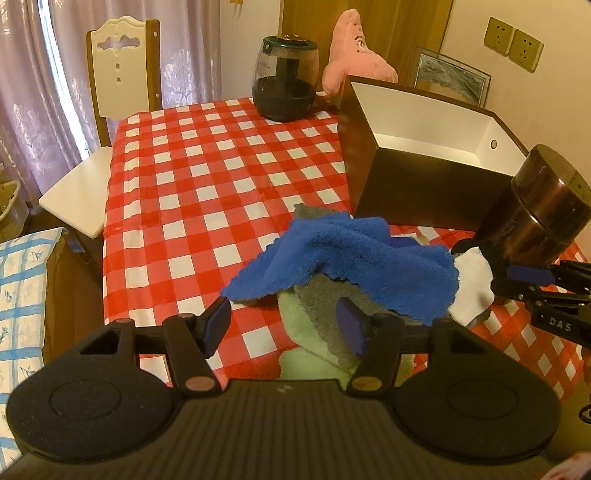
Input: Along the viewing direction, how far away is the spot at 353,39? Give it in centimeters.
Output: 49.0 cm.
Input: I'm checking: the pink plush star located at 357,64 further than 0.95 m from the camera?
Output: No.
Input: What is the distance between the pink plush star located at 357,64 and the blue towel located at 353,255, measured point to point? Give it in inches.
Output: 17.0 in.
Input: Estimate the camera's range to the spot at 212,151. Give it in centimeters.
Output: 44.5 cm.
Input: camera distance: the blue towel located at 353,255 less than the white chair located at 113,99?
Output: Yes.
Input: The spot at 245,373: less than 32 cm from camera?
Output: Yes.
